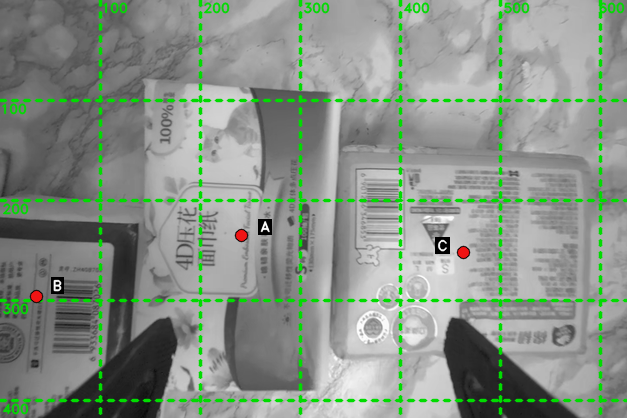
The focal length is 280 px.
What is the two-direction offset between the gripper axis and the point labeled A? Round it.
Shift it 3 centimetres to the left and 0 centimetres up.
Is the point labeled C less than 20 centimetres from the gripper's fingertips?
Yes
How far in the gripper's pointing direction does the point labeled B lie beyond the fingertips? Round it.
Approximately 3 centimetres.
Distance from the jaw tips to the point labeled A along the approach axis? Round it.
Something like 4 centimetres.
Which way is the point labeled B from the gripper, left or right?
Left!
